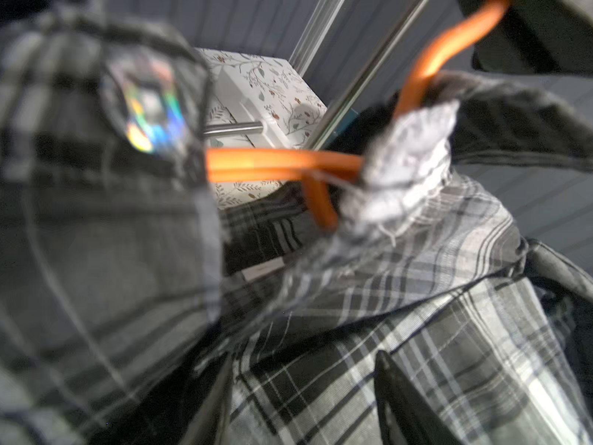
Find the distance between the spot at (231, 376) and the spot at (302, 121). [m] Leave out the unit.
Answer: 0.497
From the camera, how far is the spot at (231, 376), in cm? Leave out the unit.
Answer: 9.4
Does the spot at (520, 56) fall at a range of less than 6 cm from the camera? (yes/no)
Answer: no
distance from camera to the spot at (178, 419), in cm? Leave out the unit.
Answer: 7.0
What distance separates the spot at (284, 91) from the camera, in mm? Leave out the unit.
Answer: 543
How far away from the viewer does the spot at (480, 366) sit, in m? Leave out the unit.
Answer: 0.135
